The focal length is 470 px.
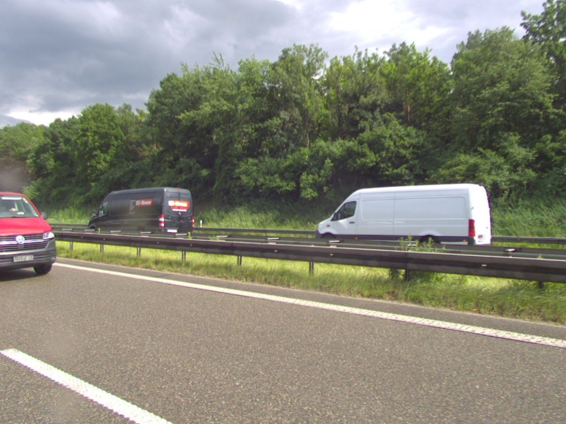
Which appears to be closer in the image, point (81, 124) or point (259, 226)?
point (259, 226)

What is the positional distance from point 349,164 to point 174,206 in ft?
71.0

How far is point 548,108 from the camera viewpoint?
33.3m

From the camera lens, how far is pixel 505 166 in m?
32.8

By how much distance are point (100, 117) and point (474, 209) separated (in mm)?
62611

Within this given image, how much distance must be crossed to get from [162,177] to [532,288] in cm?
5847

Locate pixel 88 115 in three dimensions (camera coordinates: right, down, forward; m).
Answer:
(-31.38, -15.15, 73.70)

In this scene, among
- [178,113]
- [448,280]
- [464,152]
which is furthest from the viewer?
[178,113]

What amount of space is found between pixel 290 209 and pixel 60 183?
163 ft

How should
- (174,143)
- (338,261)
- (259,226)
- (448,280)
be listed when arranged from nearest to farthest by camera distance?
(448,280), (338,261), (259,226), (174,143)

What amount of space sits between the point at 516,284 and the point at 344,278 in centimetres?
284

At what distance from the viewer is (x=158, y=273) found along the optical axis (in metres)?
11.0

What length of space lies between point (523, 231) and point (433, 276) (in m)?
9.02

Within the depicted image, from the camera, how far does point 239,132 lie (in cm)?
4812

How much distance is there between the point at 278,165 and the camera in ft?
153

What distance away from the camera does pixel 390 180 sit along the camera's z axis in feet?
120

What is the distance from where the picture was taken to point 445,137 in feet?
121

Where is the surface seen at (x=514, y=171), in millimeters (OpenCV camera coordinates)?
(16783, -2893, 34681)

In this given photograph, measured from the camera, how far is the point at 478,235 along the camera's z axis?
52.4 feet

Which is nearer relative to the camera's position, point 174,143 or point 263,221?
point 263,221

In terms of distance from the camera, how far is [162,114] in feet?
195

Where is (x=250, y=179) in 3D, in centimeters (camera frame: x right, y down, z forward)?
(-326, -310, 4613)

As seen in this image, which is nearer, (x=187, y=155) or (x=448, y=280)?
(x=448, y=280)
